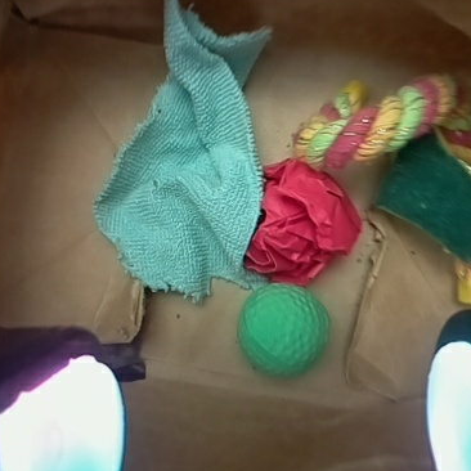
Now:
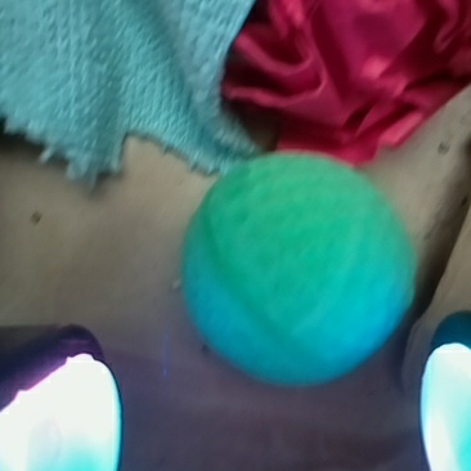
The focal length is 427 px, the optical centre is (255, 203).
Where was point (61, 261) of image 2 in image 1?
[190, 334]
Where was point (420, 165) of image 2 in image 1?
[346, 272]
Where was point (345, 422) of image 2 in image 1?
[327, 400]
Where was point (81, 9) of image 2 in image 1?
[190, 240]
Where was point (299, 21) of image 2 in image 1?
[264, 248]
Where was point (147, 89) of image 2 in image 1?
[217, 259]
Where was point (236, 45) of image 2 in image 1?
[246, 253]
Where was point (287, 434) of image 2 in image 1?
[299, 407]
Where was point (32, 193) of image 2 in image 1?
[175, 306]
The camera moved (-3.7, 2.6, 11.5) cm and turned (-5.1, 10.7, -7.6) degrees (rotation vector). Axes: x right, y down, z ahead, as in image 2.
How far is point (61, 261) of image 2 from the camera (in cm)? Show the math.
Match in image 1: (190, 334)
Lens distortion: small
Without the rotation = (190, 334) rotated by (5.1, -10.7, 7.6) degrees = (93, 284)
Disparity in x = 93 − 61 = 32 px
Pixels from centre = 93 − 255 = -162 px
Depth = (focal length × move right − pixels from centre × move ahead) / disparity = (427 × (-3.7) − (-162) × 11.5) / 32 = (-1579.9 − (-1863)) / 32 = 283.1 / 32 = 8.8 cm
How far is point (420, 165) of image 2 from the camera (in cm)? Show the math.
Match in image 1: (346, 272)
Lens distortion: small
Without the rotation = (346, 272) rotated by (5.1, -10.7, 7.6) degrees = (257, 238)
Disparity in x = 257 − 420 = -163 px
Pixels from centre = 257 − 255 = 2 px
Depth = (focal length × move right − pixels from centre × move ahead) / disparity = (427 × (-3.7) − 2 × 11.5) / (-163) = (-1579.9 − 23) / (-163) = -1602.9 / (-163) = 9.8 cm
